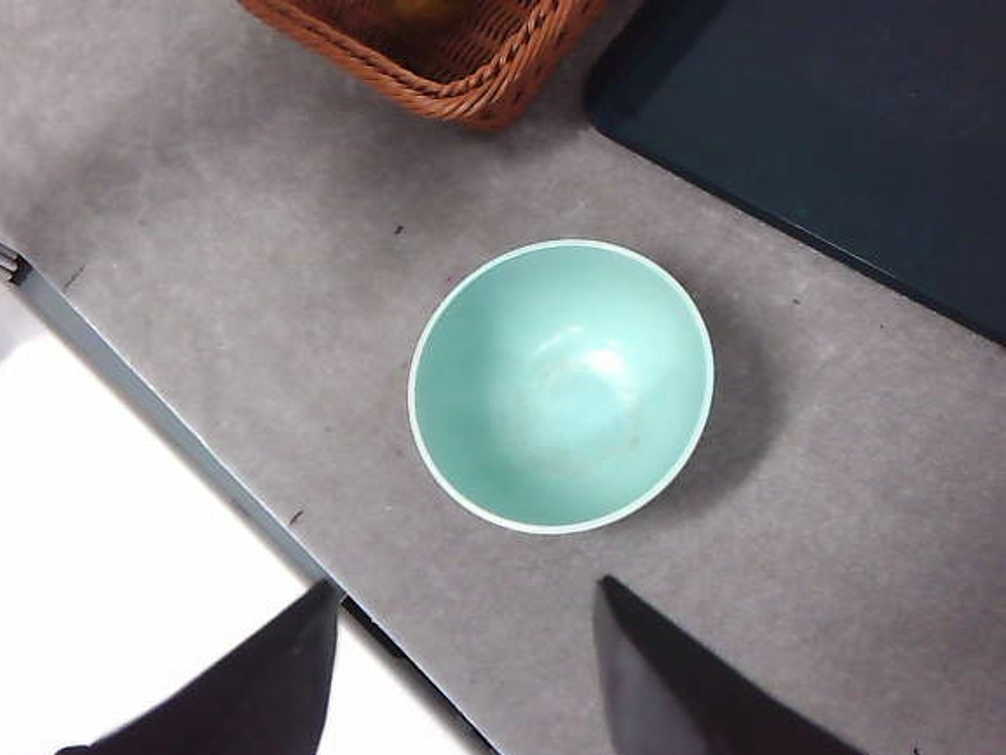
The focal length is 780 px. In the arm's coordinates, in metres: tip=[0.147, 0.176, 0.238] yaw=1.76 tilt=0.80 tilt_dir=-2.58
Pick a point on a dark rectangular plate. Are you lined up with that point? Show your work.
Dark rectangular plate: at (832, 142)
Going straight down, the gripper lands at: (653, 674)
Gap right in the picture ≈ 0.097 m
Gap up in the picture ≈ 0.225 m
Picture right, in the arm's axes = (cos(yaw), sin(yaw)) = (cos(1.76), sin(1.76)) = (-0.188, 0.982)
Picture up, in the arm's axes = (-sin(yaw), cos(yaw)) = (-0.982, -0.188)
Move = gap right * picture right + gap up * picture up = 0.097 * (-0.188, 0.982) + 0.225 * (-0.982, -0.188) = (-0.239, 0.053) m
Target = tip + move = (0.147, 0.176) + (-0.239, 0.053) = (-0.092, 0.229) m
Length of the move = sqrt((-0.239)^2 + 0.053^2) = 0.245 m
Lined up (within 0.02 m)? 0.245 >= 0.02, so no
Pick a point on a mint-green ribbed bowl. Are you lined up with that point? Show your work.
Mint-green ribbed bowl: at (562, 386)
Going straight down, the gripper lands at: (653, 674)
Gap right in the picture ≈ -0.030 m
Gap up in the picture ≈ 0.125 m
Picture right, in the arm's axes = (cos(yaw), sin(yaw)) = (cos(1.76), sin(1.76)) = (-0.188, 0.982)
Picture up, in the arm's axes = (-sin(yaw), cos(yaw)) = (-0.982, -0.188)
Move = gap right * picture right + gap up * picture up = -0.030 * (-0.188, 0.982) + 0.125 * (-0.982, -0.188) = (-0.117, -0.053) m
Target = tip + move = (0.147, 0.176) + (-0.117, -0.053) = (0.030, 0.123) m
Length of the move = sqrt((-0.117)^2 + (-0.053)^2) = 0.128 m
Lined up (within 0.02 m)? 0.128 >= 0.02, so no
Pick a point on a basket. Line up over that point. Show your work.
Basket: at (448, 53)
Going straight down, the gripper lands at: (653, 674)
Gap right in the picture ≈ -0.082 m
Gap up in the picture ≈ 0.324 m
Picture right, in the arm's axes = (cos(yaw), sin(yaw)) = (cos(1.76), sin(1.76)) = (-0.188, 0.982)
Picture up, in the arm's axes = (-sin(yaw), cos(yaw)) = (-0.982, -0.188)
Move = gap right * picture right + gap up * picture up = -0.082 * (-0.188, 0.982) + 0.324 * (-0.982, -0.188) = (-0.303, -0.141) m
Target = tip + move = (0.147, 0.176) + (-0.303, -0.141) = (-0.156, 0.035) m
Length of the move = sqrt((-0.303)^2 + (-0.141)^2) = 0.334 m
Already lined up (within 0.02 m)? 0.334 >= 0.02, so no
